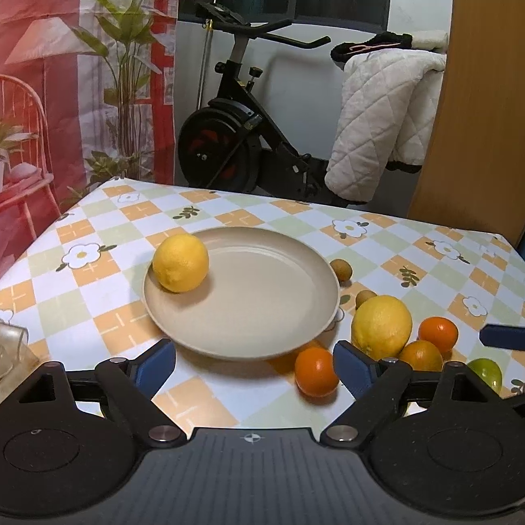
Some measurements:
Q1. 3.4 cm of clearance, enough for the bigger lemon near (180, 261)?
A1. no

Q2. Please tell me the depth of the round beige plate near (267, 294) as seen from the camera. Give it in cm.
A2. 31.3

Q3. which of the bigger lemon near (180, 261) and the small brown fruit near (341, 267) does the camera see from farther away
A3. small brown fruit

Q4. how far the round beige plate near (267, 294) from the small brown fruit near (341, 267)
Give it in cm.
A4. 9.3

